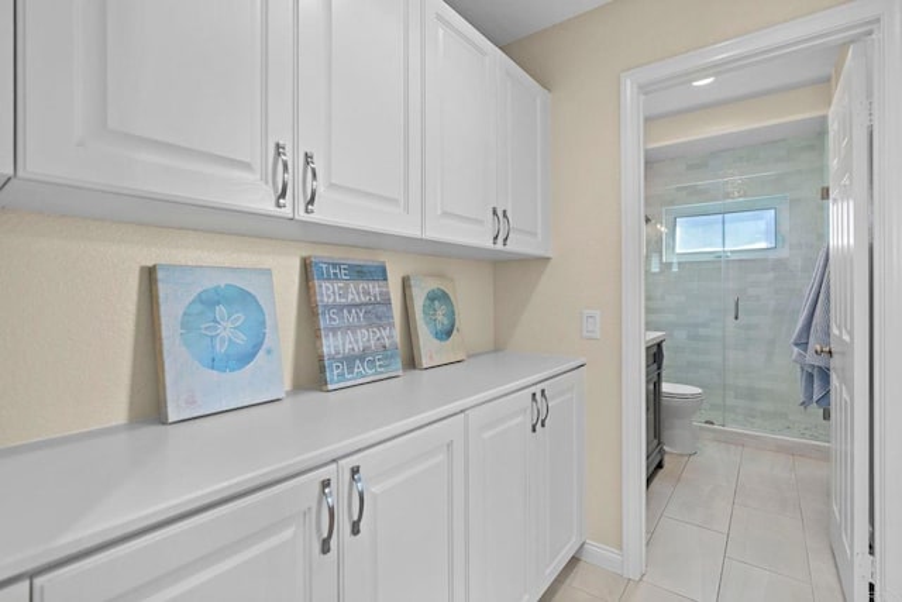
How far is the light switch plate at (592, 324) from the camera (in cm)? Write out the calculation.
Edges: (591, 309), (591, 339)
Actual span: about 13.4 cm
Span in the image = 339 - 309 = 30 px
Focal length: about 440 px
Distance = focal length * actual span / span in the image = 440 * 13.4 / 30 = 196.5 cm
